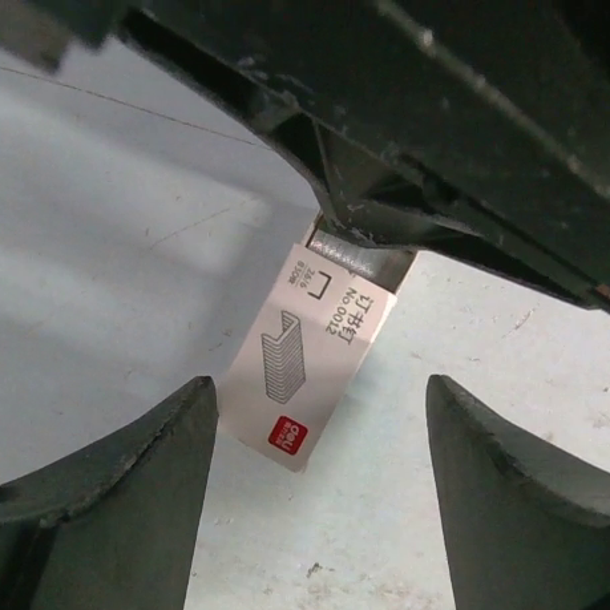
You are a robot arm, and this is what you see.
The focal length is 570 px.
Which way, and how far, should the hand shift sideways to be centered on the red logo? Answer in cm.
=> left: 0.8 centimetres
